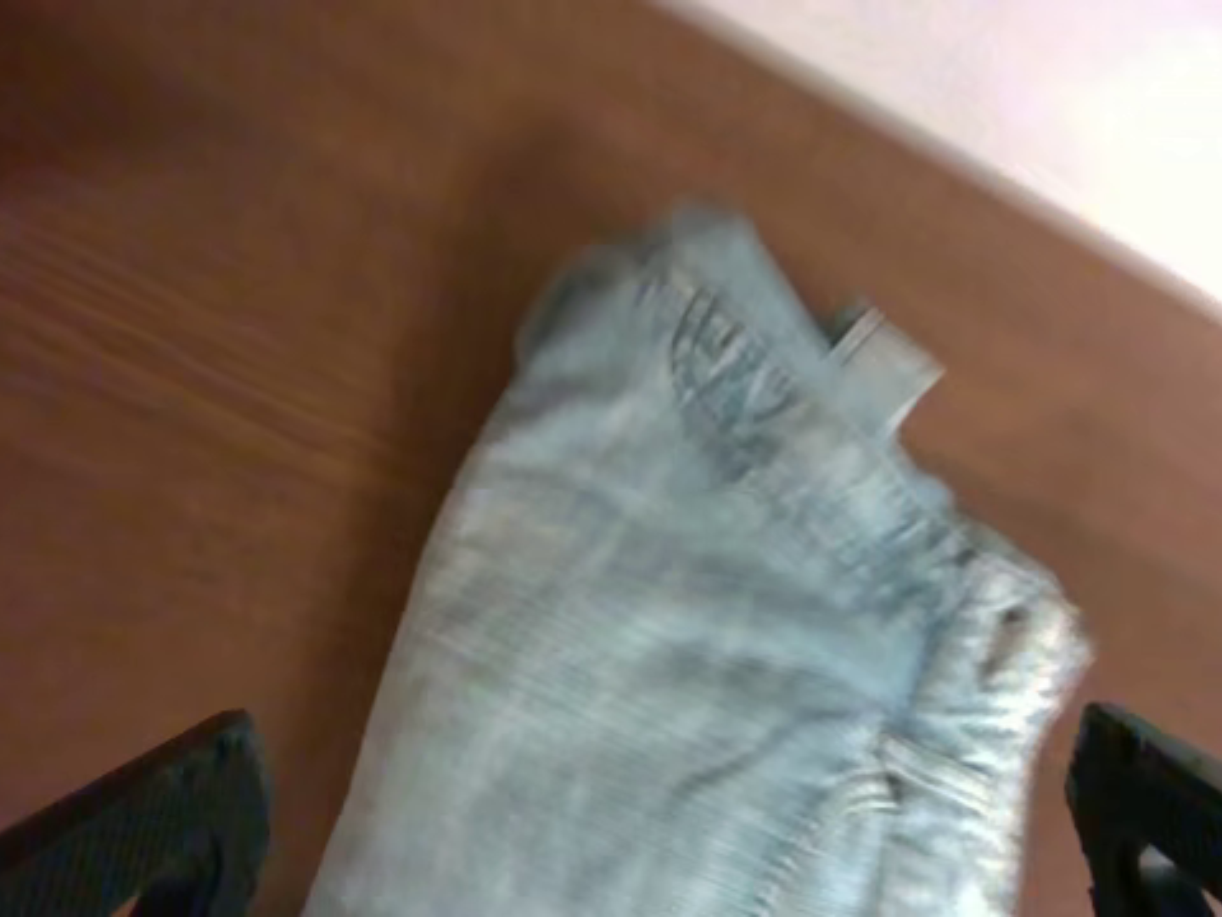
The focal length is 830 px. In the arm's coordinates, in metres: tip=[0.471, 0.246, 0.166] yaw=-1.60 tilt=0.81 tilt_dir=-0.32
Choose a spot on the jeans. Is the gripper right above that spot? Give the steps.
Jeans: at (737, 663)
Going straight down, the gripper lands at: (519, 733)
Gap right in the picture: about 0.062 m
Gap up in the picture: about 0.020 m
Picture right, in the arm's axes = (cos(yaw), sin(yaw)) = (cos(-1.60), sin(-1.60)) = (-0.029, -1.000)
Picture up, in the arm's axes = (-sin(yaw), cos(yaw)) = (1.000, -0.029)
Move = gap right * picture right + gap up * picture up = 0.062 * (-0.029, -1.000) + 0.020 * (1.000, -0.029) = (0.018, -0.063) m
Target = tip + move = (0.471, 0.246) + (0.018, -0.063) = (0.489, 0.183) m
Distance to move = sqrt(0.018^2 + (-0.063)^2) = 0.066 m
Lined up (within 0.02 m)? 0.066 >= 0.02, so no
